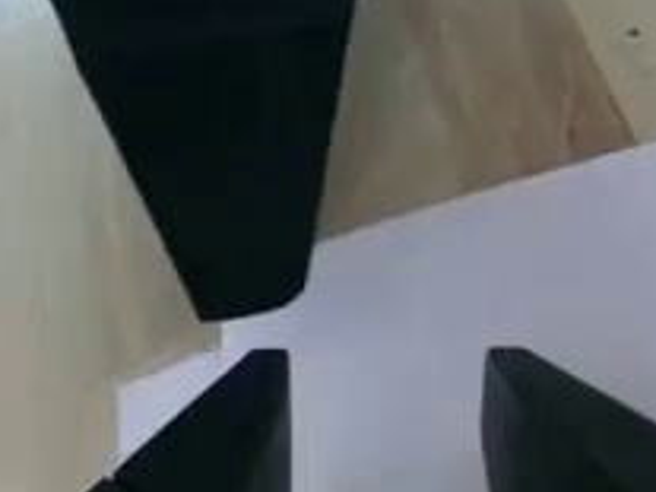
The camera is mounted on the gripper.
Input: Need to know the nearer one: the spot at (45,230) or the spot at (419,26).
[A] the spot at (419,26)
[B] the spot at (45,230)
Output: A
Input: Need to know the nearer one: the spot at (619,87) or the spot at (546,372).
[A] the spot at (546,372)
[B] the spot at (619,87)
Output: A
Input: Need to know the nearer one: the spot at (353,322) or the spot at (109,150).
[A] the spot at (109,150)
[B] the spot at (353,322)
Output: B
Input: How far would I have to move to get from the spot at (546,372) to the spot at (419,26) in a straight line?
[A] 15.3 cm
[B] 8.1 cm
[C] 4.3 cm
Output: B
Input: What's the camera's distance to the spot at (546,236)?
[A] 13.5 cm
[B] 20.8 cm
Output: A
